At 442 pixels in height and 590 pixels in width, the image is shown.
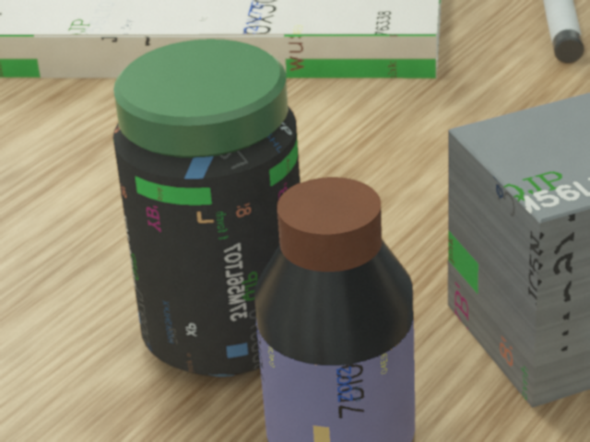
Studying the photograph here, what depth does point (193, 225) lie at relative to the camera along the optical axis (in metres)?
0.484

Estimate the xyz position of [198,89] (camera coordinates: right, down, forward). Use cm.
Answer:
(-3.1, -4.2, 48.0)

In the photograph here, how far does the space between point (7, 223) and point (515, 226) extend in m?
0.233

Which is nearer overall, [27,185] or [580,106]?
[580,106]

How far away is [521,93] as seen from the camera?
0.681 meters

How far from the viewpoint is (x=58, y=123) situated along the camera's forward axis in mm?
681

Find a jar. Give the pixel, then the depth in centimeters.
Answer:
(203, 194), 47.7 centimeters

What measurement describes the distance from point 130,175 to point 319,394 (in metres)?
0.099

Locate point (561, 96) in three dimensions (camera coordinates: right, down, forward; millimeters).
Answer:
(120, -56, 677)

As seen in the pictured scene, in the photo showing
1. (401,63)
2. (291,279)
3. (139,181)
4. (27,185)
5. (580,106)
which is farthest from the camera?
(401,63)

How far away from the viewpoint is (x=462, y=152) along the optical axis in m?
0.504

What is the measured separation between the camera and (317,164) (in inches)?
25.21

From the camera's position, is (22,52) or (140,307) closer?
(140,307)

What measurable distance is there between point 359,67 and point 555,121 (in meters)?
0.200

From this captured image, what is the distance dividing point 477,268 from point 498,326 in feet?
0.070

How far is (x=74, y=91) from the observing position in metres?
0.706

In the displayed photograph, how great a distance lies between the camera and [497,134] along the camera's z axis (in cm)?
50.4

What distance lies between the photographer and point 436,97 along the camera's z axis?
68.2 cm
